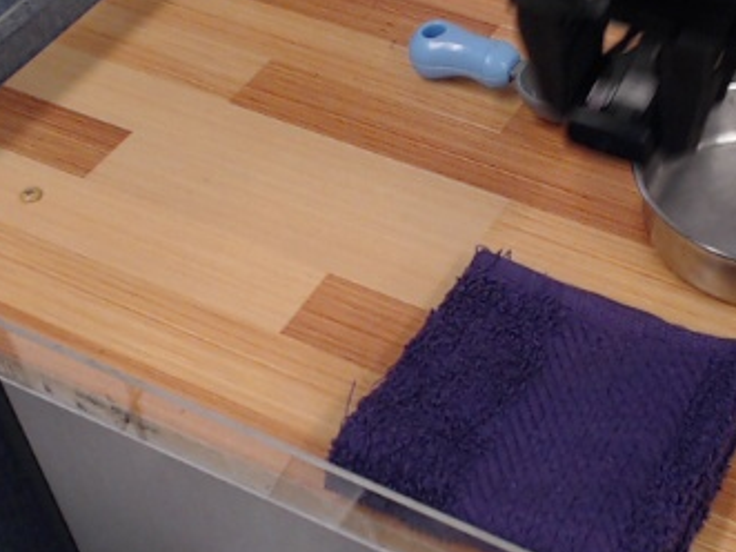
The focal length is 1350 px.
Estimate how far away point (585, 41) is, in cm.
39.3
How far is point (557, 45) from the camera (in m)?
0.374
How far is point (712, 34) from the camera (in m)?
0.347
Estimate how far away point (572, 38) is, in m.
0.382
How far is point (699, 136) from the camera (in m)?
0.378
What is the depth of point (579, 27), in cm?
38.7
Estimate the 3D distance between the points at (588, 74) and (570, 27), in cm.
3.0
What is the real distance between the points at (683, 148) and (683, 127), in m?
0.009
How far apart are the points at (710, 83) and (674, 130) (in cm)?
2.6
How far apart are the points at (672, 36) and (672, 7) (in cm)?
1.1
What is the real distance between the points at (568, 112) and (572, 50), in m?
0.022
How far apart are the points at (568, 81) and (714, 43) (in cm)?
5.6
